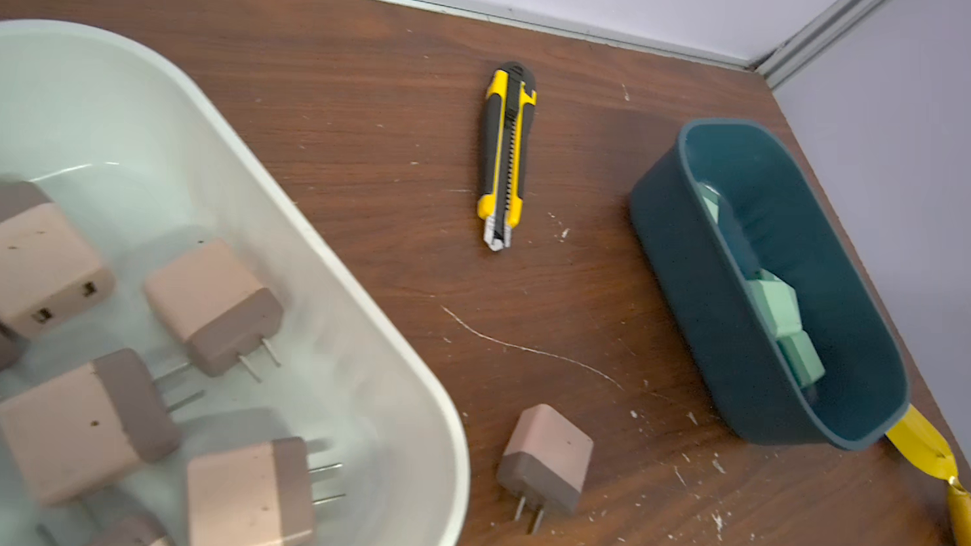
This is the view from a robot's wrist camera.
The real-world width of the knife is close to 3.6 cm.
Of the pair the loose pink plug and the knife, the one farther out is the knife.
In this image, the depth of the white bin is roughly 19.1 cm.
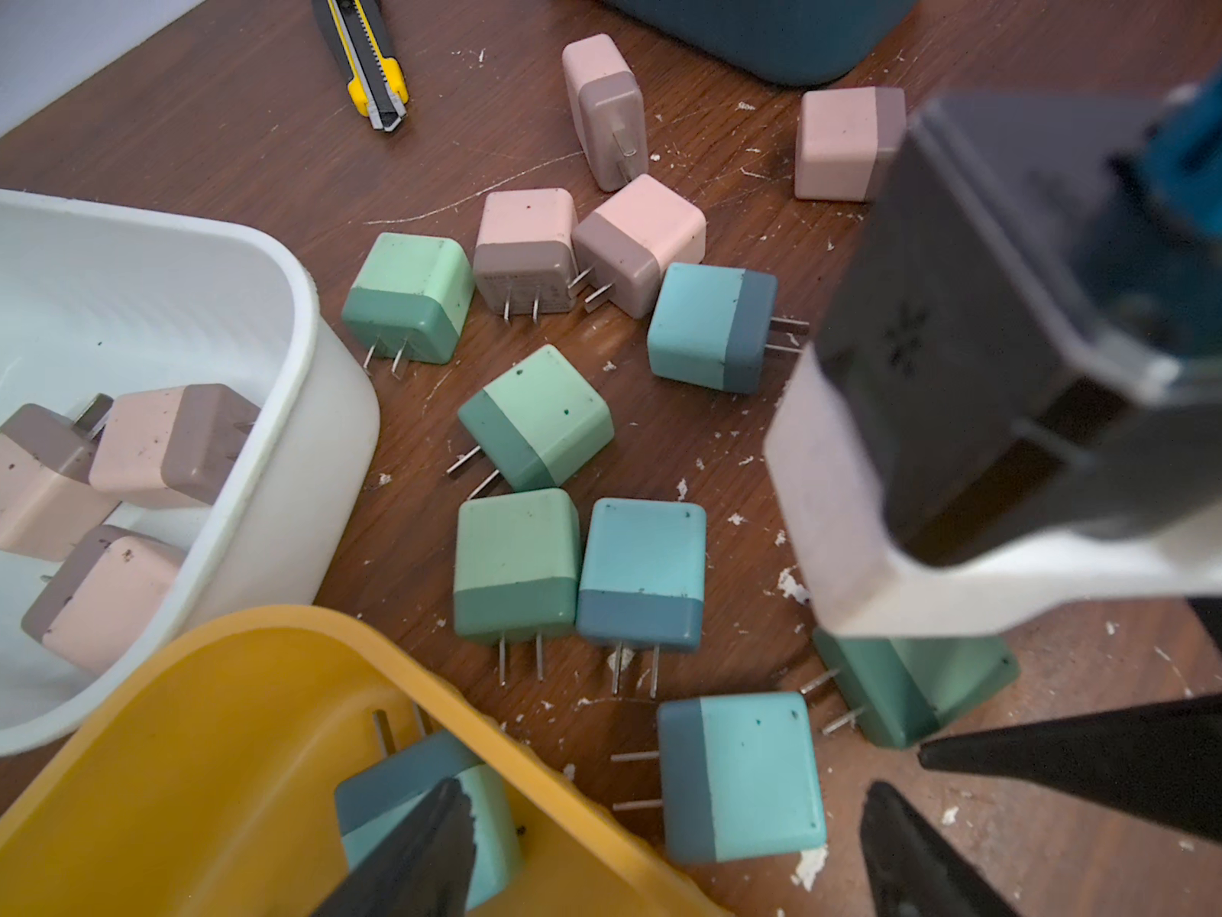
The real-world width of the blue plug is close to 4.4 cm.
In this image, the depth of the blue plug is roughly 14.5 cm.
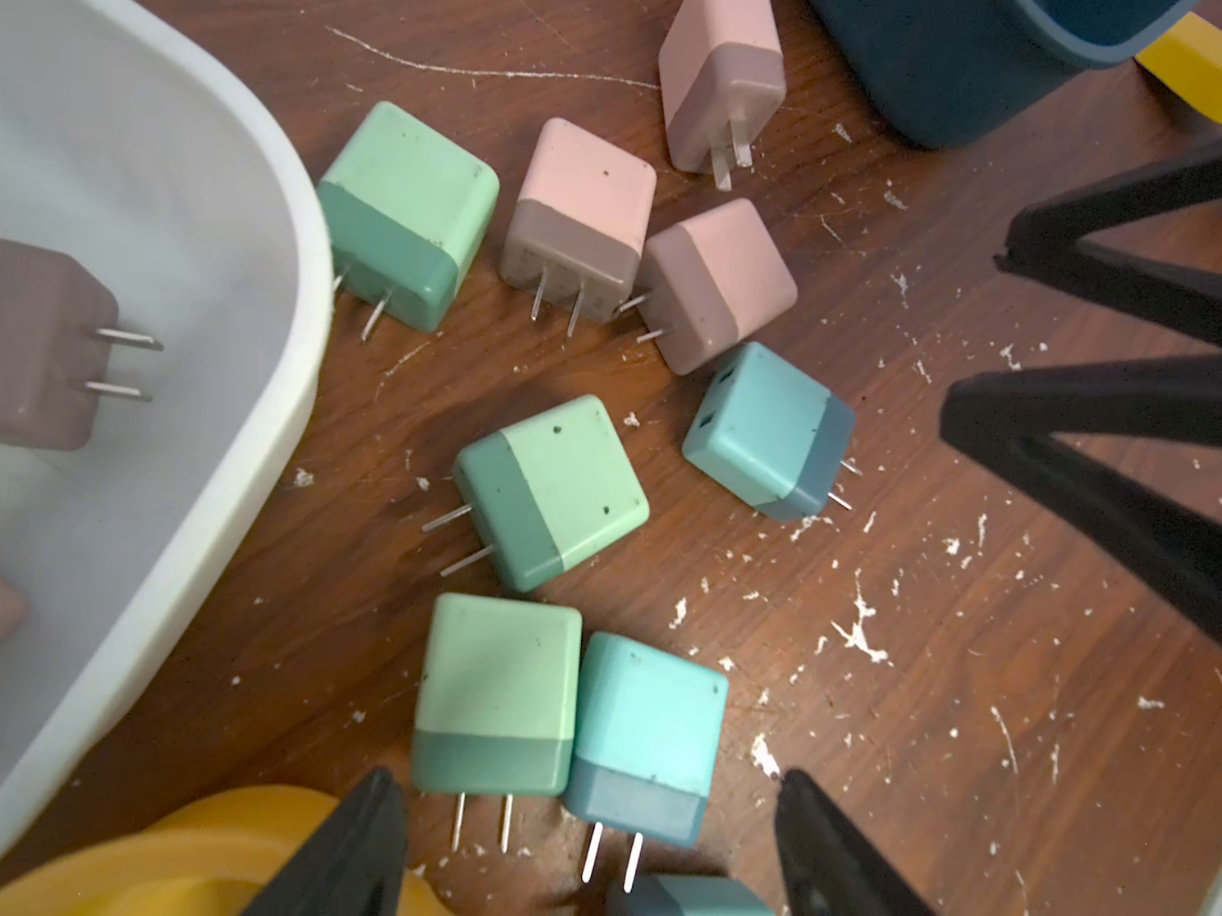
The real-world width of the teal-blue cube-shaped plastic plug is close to 4.2 cm.
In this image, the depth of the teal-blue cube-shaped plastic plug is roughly 15.2 cm.
